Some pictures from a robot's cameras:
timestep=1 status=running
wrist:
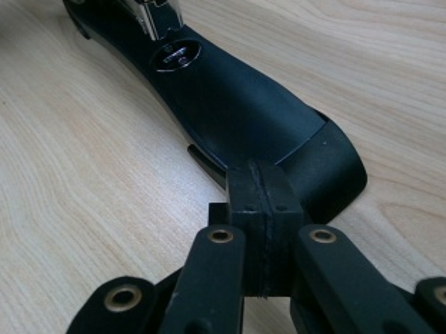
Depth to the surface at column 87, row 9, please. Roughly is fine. 19 centimeters.
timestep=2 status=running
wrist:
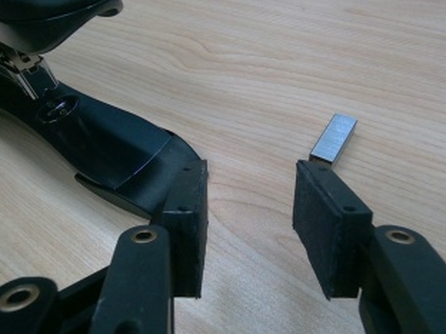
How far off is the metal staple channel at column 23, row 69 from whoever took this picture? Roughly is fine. 17 centimeters.
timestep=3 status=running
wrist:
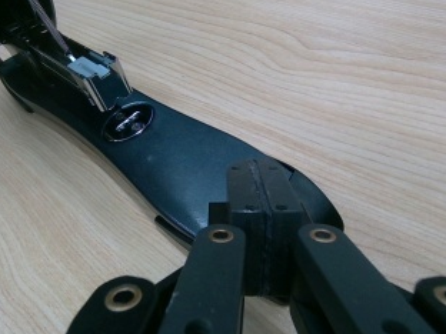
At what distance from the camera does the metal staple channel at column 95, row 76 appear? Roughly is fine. 13 centimeters.
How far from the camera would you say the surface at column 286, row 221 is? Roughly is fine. 7 centimeters.
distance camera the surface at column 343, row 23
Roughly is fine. 21 centimeters.
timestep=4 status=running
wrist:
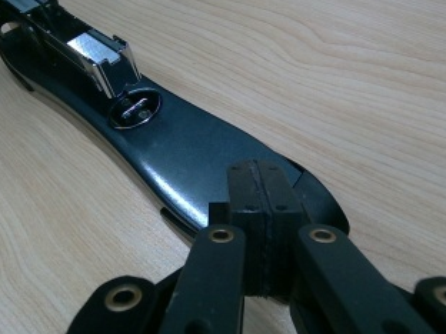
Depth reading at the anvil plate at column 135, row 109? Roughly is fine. 15 centimeters.
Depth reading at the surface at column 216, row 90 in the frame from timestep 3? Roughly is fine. 18 centimeters.
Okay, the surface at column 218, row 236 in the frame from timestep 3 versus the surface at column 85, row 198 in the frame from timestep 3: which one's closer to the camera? The surface at column 218, row 236 in the frame from timestep 3.
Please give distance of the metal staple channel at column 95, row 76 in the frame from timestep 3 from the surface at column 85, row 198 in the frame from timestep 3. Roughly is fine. 6 centimeters.
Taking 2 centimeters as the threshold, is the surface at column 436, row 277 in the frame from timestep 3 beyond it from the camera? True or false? True.
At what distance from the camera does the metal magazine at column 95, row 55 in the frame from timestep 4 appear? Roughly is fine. 13 centimeters.
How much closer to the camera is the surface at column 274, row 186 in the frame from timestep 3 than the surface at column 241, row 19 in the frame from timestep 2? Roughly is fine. 20 centimeters.
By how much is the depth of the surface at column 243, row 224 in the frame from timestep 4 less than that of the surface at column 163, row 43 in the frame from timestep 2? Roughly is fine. 19 centimeters.
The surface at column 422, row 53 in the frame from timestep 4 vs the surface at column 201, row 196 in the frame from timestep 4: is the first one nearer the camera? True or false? False.
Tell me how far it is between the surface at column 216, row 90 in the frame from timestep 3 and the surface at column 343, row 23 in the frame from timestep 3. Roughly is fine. 10 centimeters.
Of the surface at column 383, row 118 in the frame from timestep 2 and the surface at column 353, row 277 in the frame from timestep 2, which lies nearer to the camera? The surface at column 353, row 277 in the frame from timestep 2.
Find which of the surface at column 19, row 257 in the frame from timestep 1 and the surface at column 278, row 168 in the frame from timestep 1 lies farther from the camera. The surface at column 19, row 257 in the frame from timestep 1.
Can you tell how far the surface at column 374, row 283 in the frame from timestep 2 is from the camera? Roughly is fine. 6 centimeters.
